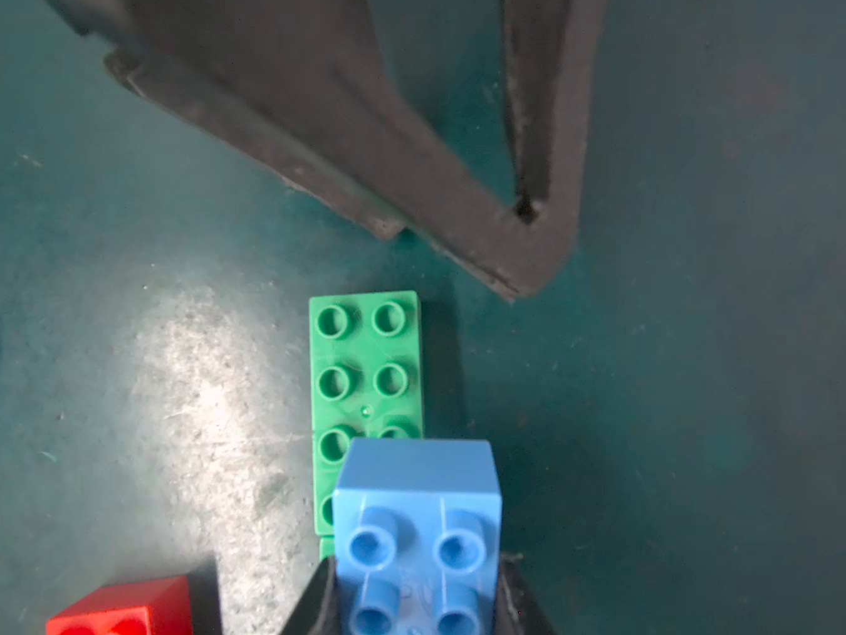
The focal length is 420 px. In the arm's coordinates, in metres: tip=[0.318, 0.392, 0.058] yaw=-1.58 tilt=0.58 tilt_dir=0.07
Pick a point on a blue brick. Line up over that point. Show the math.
Blue brick: pixel (418, 492)
Going straight down, the gripper lands at: (419, 590)
Error right in the picture: about 0.000 m
Error up in the picture: about 0.024 m
Picture right, in the arm's axes = (cos(yaw), sin(yaw)) = (cos(-1.58), sin(-1.58)) = (-0.009, -1.000)
Picture up, in the arm's axes = (-sin(yaw), cos(yaw)) = (1.000, -0.009)
Move = error right * picture right + error up * picture up = 0.000 * (-0.009, -1.000) + 0.024 * (1.000, -0.009) = (0.024, 0.000) m
Goal = tip + move = (0.318, 0.392) + (0.024, 0.000) = (0.342, 0.392) m
Length of the move = sqrt(0.024^2 + 0.000^2) = 0.024 m
Lined up before the move (within 0.02 m)? 0.024 >= 0.02, so no
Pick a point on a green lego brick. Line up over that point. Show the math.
Green lego brick: pixel (368, 400)
Going straight down, the gripper lands at: (419, 590)
Error right in the picture: about -0.015 m
Error up in the picture: about 0.039 m
Picture right, in the arm's axes = (cos(yaw), sin(yaw)) = (cos(-1.58), sin(-1.58)) = (-0.009, -1.000)
Picture up, in the arm's axes = (-sin(yaw), cos(yaw)) = (1.000, -0.009)
Move = error right * picture right + error up * picture up = -0.015 * (-0.009, -1.000) + 0.039 * (1.000, -0.009) = (0.039, 0.015) m
Goal = tip + move = (0.318, 0.392) + (0.039, 0.015) = (0.357, 0.407) m
Length of the move = sqrt(0.039^2 + 0.015^2) = 0.042 m
Lined up before the move (within 0.02 m)? 0.042 >= 0.02, so no
